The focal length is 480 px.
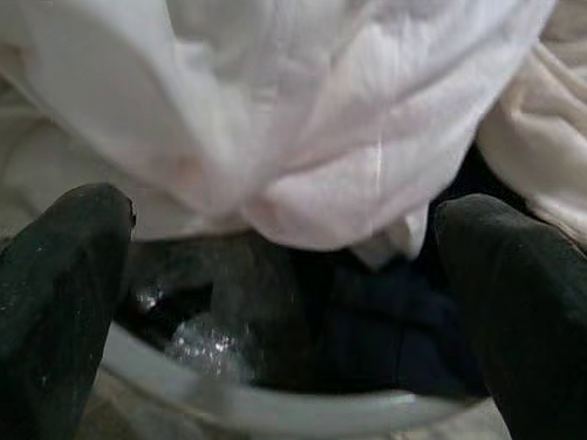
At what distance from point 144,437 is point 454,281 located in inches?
30.27

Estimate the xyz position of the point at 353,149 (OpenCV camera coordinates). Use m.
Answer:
(0.020, -0.024, 0.163)

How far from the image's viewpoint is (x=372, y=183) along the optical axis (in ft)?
0.547

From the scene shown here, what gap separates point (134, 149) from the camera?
0.368ft

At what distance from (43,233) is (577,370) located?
3.06 inches

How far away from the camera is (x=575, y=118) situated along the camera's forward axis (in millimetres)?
203

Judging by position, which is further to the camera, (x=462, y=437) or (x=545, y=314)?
(x=462, y=437)

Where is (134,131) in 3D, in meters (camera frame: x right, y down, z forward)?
(-0.037, -0.021, 0.110)

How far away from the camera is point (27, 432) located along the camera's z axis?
0.207 ft

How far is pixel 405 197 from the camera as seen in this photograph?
0.582ft

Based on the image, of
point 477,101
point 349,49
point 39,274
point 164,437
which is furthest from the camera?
point 164,437

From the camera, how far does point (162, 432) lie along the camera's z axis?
74.9cm

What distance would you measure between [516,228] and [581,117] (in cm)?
15.5

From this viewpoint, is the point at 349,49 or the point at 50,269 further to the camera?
the point at 349,49

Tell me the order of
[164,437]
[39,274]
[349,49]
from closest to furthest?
[39,274], [349,49], [164,437]

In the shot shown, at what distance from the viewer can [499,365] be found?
8.2 centimetres

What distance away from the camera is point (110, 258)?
0.085 meters

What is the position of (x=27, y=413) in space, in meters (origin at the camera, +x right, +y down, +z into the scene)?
(-0.034, 0.025, 0.062)

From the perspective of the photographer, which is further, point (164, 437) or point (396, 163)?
point (164, 437)

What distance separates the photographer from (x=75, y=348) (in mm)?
72

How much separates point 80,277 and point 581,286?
7.1 cm

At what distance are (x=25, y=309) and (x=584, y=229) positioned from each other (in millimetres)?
217
